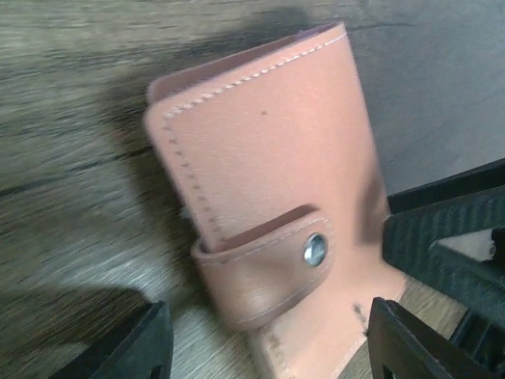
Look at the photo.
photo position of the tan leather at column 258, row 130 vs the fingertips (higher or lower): higher
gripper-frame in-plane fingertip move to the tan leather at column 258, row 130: 0.003 m left, 0.044 m up
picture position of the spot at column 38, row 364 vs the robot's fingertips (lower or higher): lower
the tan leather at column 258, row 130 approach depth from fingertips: 0.022 m
